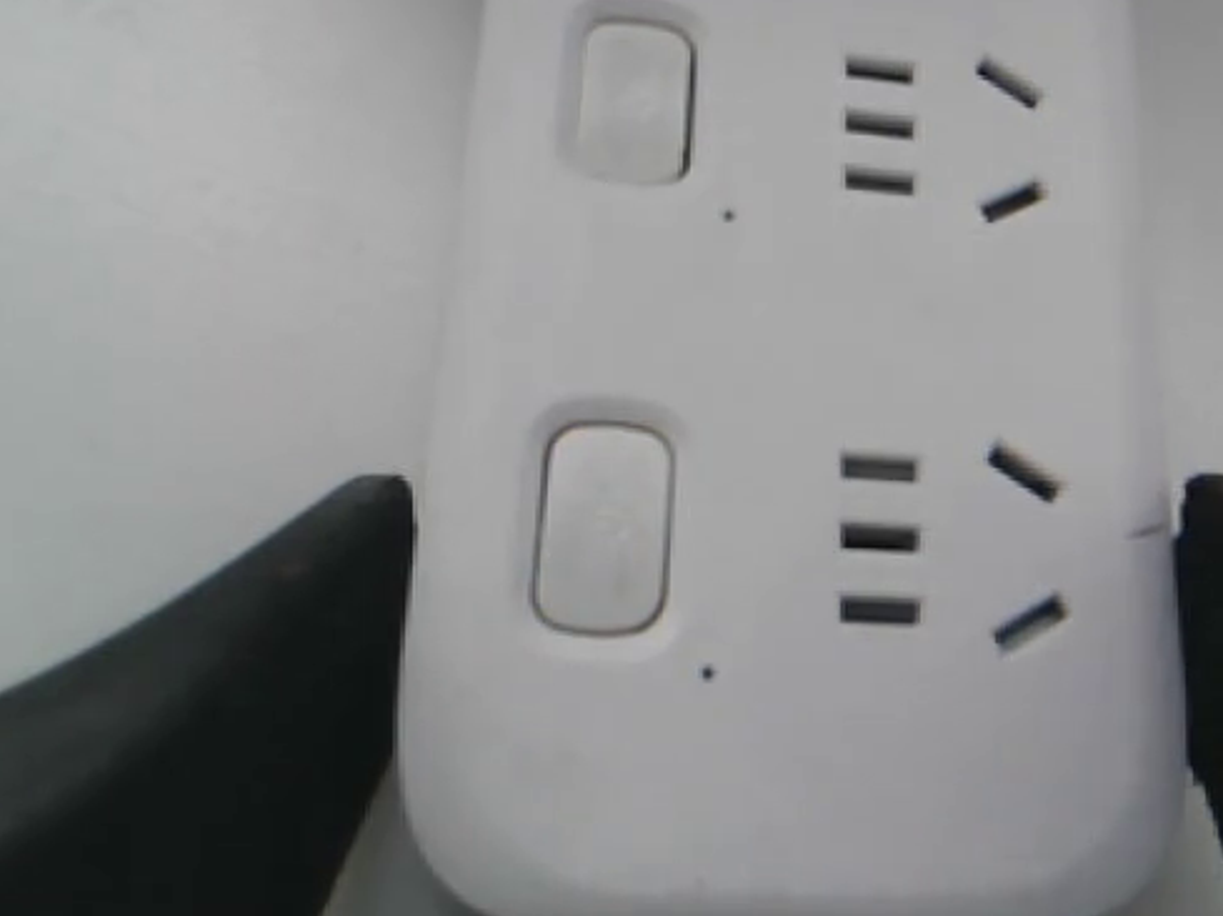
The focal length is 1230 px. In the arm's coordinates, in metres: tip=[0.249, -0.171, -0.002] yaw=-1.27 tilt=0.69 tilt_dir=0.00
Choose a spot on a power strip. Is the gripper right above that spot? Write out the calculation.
Power strip: pixel (789, 649)
Going straight down, the gripper lands at: (805, 615)
Offset right in the image: about -0.004 m
Offset up in the image: about -0.004 m
Image right, in the arm's axes = (cos(yaw), sin(yaw)) = (cos(-1.27), sin(-1.27)) = (0.296, -0.955)
Image up, in the arm's axes = (-sin(yaw), cos(yaw)) = (0.955, 0.296)
Move = offset right * image right + offset up * image up = -0.004 * (0.296, -0.955) + (-0.004) * (0.955, 0.296) = (-0.005, 0.003) m
New position = tip + move = (0.249, -0.171) + (-0.005, 0.003) = (0.244, -0.168) m
Length of the move = sqrt((-0.005)^2 + 0.003^2) = 0.006 m
Lined up (within 0.02 m)? 0.006 < 0.02, so yes
